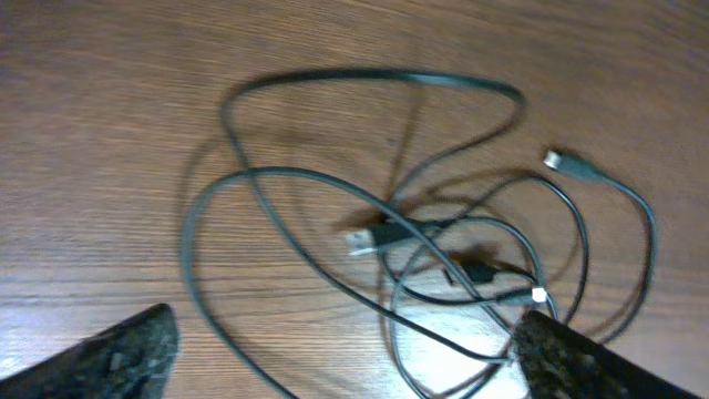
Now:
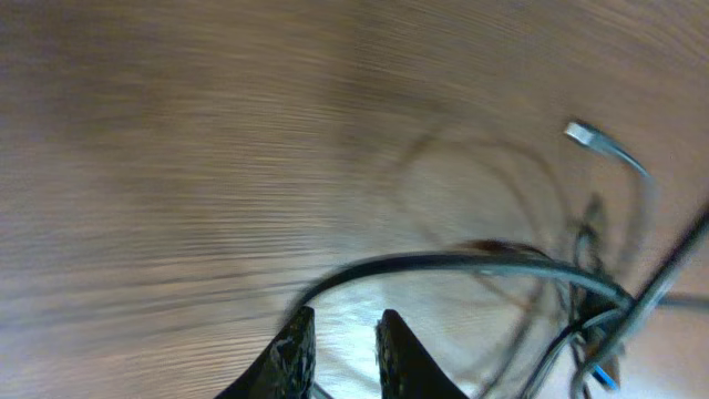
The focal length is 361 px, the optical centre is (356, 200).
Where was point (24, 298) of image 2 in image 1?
[61, 283]
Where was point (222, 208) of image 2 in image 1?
[202, 225]
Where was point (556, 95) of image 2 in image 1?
[533, 127]
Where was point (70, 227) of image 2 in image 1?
[91, 233]
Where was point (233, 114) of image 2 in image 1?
[210, 151]
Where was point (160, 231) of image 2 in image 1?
[154, 240]
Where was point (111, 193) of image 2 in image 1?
[120, 210]
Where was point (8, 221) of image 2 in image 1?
[53, 227]
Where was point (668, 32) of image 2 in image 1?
[678, 58]
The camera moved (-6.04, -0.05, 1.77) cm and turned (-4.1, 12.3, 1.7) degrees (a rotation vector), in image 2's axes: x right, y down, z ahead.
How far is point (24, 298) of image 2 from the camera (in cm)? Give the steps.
In image 1: (61, 283)
Lens distortion: small
Corrected for the turn = (61, 283) rotated by (4.1, -12.3, -1.7) degrees = (-88, 285)
Parallax in x = -88 - 24 = -112 px
Pixels from centre = -88 - 356 = -444 px
Depth = (focal length · move right - pixels from centre · move ahead) / parallax = (361 · (-6.04) - (-444) · 1.77) / (-112) = (-2180.44 - (-785.88)) / (-112) = -1394.56 / (-112) = 12.5 cm
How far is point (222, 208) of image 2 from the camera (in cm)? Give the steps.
In image 1: (202, 225)
Lens distortion: small
Corrected for the turn = (202, 225) rotated by (4.1, -12.3, -1.7) degrees = (101, 207)
Parallax in x = 101 - 222 = -121 px
Pixels from centre = 101 - 356 = -255 px
Depth = (focal length · move right - pixels from centre · move ahead) / parallax = (361 · (-6.04) - (-255) · 1.77) / (-121) = (-2180.44 - (-451.35)) / (-121) = -1729.09 / (-121) = 14.3 cm
